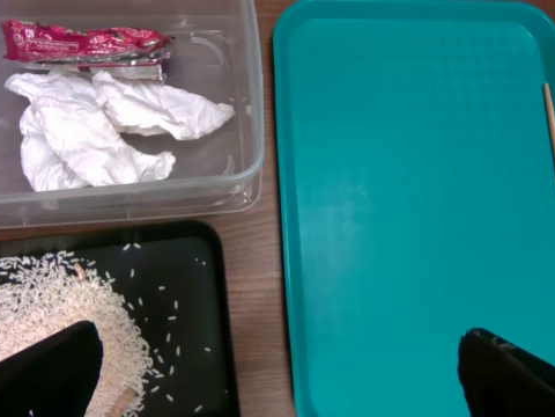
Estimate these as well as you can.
Moving straight along its axis, the tool tip reaches the level of the white tissue at pixel (148,108) after 23 cm.
To reach the white tissue at pixel (148,108), the hand has to go left.
For the fingertips to be even with the black tray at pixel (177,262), the arm must advance 20 cm.
